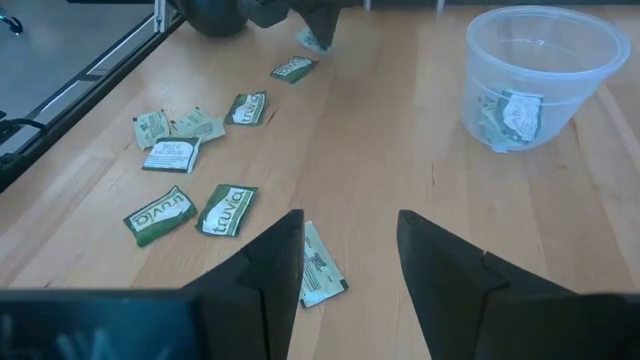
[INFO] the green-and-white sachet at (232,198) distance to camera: 0.274 m
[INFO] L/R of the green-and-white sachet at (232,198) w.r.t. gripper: Left
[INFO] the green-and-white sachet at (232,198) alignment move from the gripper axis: 0.084 m left, 0.056 m down
